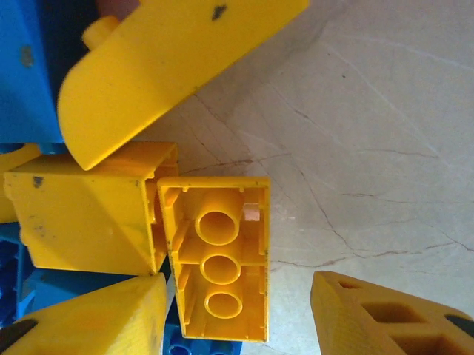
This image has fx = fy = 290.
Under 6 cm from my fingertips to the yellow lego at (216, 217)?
yes
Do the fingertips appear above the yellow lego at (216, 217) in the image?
no
